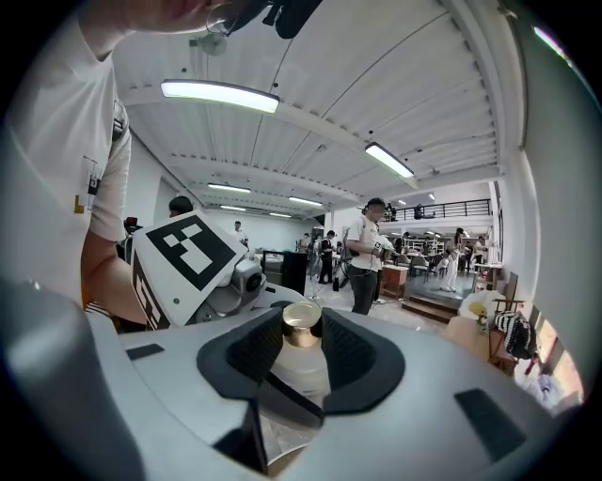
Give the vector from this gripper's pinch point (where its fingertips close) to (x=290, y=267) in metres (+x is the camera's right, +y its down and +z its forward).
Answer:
(-0.220, 0.441, 2.170)

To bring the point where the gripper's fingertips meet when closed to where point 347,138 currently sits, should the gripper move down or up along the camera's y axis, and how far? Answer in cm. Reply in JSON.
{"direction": "up", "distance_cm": 150.5}

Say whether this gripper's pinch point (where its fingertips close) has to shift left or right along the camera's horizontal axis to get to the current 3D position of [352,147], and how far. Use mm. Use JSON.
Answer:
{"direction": "right", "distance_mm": 728}

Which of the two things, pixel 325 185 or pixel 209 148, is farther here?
pixel 325 185

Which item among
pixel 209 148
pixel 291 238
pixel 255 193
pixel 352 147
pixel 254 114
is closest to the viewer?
pixel 254 114

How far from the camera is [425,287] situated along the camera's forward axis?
9.457 ft

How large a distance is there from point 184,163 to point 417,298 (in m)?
6.104

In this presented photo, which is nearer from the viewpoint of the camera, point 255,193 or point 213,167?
point 213,167

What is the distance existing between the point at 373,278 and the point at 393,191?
318.3 centimetres

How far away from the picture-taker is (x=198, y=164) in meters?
2.624

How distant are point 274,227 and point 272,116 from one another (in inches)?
162.20

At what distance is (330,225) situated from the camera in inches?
191.38

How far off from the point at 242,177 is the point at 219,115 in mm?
2252

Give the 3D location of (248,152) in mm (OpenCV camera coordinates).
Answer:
(-1115, -1703, 2518)

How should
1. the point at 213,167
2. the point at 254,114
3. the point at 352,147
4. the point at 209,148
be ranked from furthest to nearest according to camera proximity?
the point at 213,167
the point at 209,148
the point at 352,147
the point at 254,114

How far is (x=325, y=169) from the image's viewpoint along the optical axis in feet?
10.029

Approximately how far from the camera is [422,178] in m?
2.626

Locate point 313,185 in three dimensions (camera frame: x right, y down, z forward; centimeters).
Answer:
(26.3, -142.2, 378.6)

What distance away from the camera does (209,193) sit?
4.527 m

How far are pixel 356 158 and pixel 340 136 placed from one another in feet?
2.898

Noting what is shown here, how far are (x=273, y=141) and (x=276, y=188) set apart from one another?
2305 millimetres

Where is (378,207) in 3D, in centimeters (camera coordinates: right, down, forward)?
(76.5, -30.8, 135.1)

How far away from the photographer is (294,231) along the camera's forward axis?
5.386 metres

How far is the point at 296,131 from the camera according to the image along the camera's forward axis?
189.4cm

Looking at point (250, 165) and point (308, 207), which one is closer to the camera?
point (250, 165)

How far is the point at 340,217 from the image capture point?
15.621 ft

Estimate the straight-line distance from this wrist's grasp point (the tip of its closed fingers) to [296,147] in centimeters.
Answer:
279.8
